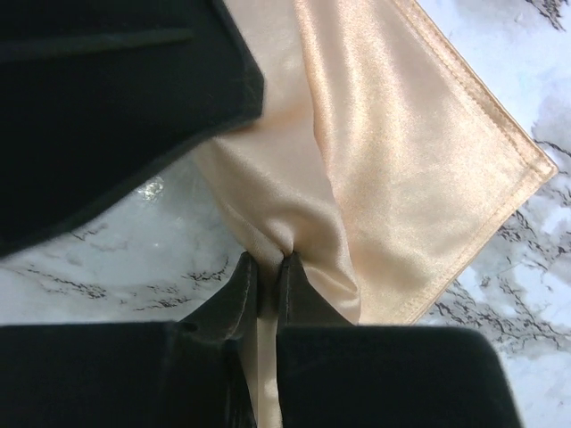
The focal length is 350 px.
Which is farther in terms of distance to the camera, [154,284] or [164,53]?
[154,284]

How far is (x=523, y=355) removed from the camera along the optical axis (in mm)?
197

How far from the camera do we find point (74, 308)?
0.15 meters

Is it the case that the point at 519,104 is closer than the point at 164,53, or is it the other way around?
the point at 164,53

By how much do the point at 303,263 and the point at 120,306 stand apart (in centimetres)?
8.3

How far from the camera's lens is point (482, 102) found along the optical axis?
0.487ft

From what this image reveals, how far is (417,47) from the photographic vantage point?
13.7 cm

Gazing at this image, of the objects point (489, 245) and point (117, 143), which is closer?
point (117, 143)

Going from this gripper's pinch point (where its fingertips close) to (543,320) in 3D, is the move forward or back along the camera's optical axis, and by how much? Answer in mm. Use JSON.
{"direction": "forward", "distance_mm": 42}

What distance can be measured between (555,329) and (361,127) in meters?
0.16

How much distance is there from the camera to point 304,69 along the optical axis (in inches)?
5.29

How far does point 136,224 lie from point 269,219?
0.06 meters

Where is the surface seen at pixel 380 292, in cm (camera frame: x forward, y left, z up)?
(16.9, -4.5, -3.7)

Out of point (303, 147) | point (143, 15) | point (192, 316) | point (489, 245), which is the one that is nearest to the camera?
point (143, 15)

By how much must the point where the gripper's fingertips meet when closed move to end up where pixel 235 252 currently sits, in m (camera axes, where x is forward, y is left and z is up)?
(0.004, 0.017, 0.004)

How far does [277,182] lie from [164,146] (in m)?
0.06

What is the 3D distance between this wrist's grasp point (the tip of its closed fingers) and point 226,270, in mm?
23

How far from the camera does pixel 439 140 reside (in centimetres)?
15.0

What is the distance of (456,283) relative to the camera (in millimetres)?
175

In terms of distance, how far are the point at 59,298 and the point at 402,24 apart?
0.18 metres

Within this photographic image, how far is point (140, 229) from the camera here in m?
0.14

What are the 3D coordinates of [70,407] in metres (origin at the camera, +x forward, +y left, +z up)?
(0.029, 0.018, -0.016)

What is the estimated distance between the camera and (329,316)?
0.267 ft

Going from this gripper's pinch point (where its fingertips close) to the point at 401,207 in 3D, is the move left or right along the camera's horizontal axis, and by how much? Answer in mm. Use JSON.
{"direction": "right", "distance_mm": 57}

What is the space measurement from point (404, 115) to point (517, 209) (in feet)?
0.25

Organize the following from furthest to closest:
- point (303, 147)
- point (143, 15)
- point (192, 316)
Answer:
1. point (303, 147)
2. point (192, 316)
3. point (143, 15)

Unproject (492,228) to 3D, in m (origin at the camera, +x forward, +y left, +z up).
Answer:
(0.168, -0.099, -0.006)
